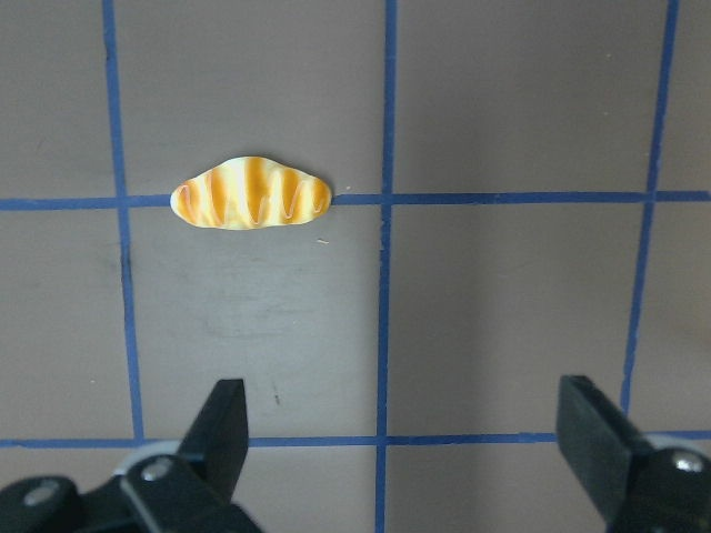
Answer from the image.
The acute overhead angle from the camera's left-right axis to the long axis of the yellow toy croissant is 6 deg.
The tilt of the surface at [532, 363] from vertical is 90 deg.
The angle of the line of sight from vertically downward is 9 deg.
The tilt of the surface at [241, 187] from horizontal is 7 deg.
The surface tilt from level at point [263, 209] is 15 deg.
